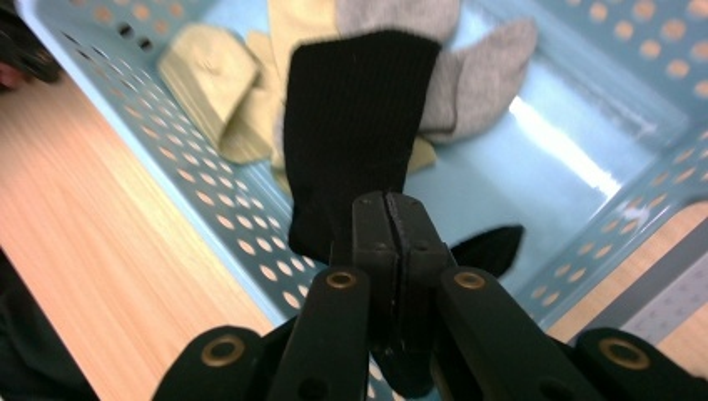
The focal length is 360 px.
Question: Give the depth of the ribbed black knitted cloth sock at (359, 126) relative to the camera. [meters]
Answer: Close to 0.180 meters.

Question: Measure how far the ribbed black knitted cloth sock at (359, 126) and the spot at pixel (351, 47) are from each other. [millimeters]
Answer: Somewhere around 42 millimeters.

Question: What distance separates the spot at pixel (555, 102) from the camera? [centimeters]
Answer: It's roughly 19.8 centimeters from the lens.

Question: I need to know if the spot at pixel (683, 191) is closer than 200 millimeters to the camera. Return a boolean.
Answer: true

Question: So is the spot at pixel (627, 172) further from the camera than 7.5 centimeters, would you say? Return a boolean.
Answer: true

